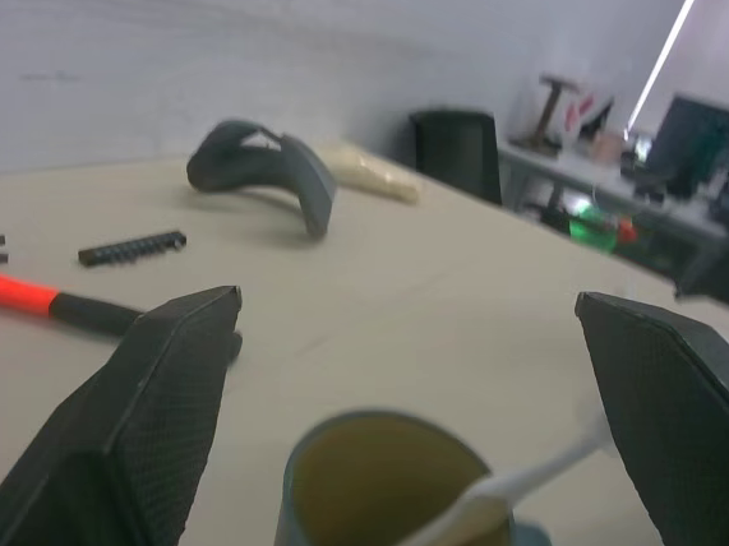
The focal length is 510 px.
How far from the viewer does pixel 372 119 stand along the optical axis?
3.122ft

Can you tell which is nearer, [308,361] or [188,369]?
[188,369]

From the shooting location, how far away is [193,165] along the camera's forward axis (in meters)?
0.585

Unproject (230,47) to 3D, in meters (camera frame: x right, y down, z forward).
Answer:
(-0.175, -0.295, 0.658)

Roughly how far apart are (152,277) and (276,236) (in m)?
0.140

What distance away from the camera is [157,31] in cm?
56.6

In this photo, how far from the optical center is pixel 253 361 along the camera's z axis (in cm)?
34.3

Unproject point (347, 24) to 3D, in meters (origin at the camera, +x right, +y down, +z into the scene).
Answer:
(-0.027, -0.405, 0.817)

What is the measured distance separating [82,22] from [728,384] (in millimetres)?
615

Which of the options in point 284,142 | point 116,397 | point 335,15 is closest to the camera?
point 116,397

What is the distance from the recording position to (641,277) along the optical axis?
27.01 inches

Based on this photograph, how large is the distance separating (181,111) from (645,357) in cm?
65.4

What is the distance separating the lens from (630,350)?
0.268 ft

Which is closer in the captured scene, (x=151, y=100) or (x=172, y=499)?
(x=172, y=499)

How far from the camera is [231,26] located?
64.9 centimetres

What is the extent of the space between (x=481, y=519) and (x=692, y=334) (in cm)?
12.1

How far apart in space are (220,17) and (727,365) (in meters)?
0.693

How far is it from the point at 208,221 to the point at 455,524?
1.370ft

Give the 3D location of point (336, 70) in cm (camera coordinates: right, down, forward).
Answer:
(-4.7, -33.9, 84.1)

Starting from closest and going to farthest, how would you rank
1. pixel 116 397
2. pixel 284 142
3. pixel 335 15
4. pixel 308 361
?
pixel 116 397 → pixel 308 361 → pixel 284 142 → pixel 335 15

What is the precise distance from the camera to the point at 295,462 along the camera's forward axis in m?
0.173

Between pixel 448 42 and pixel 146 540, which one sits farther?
pixel 448 42

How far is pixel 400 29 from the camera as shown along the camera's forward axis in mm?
903
